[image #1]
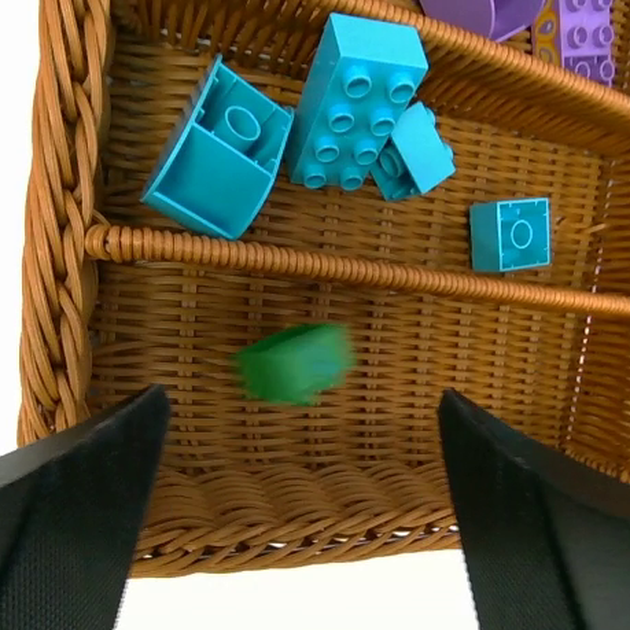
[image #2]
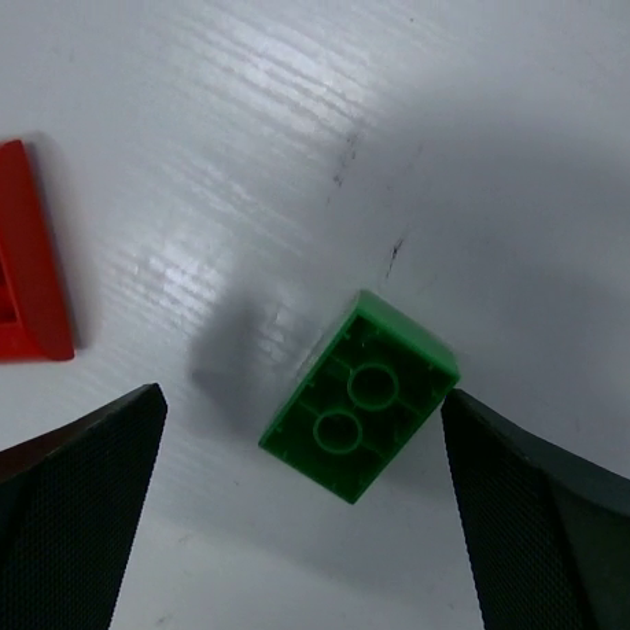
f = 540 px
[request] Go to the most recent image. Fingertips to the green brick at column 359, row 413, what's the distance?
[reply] About 0.019 m
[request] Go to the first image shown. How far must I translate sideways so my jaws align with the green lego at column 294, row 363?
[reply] Left by 0.004 m
